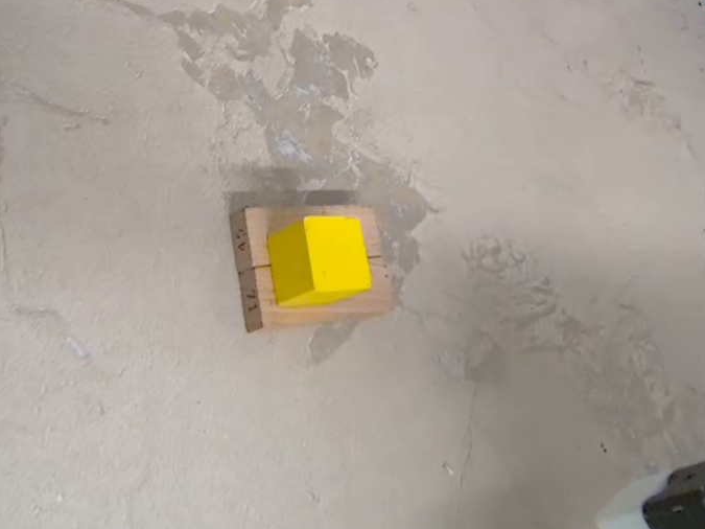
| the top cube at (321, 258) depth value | 292 millimetres. |
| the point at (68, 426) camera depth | 262 millimetres. |
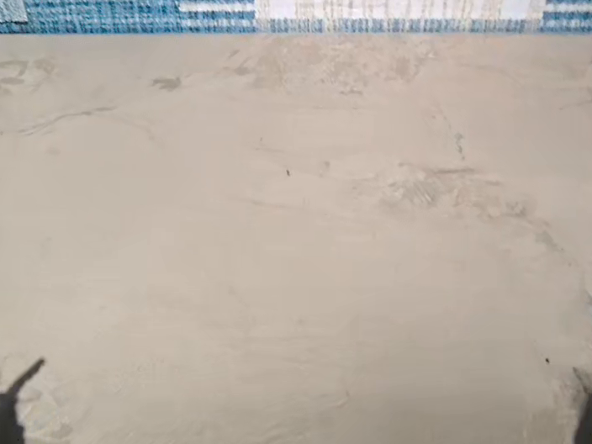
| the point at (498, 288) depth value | 295 millimetres. |
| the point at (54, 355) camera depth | 276 millimetres. |
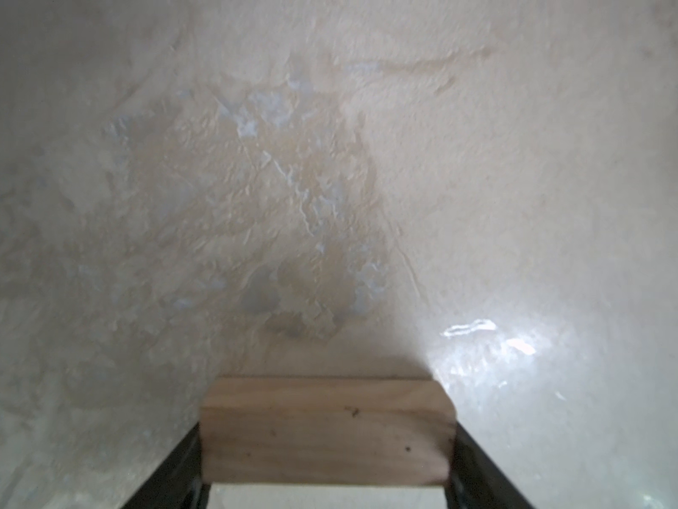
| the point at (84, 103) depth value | 80 millimetres. |
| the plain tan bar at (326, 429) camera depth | 83 millimetres. |
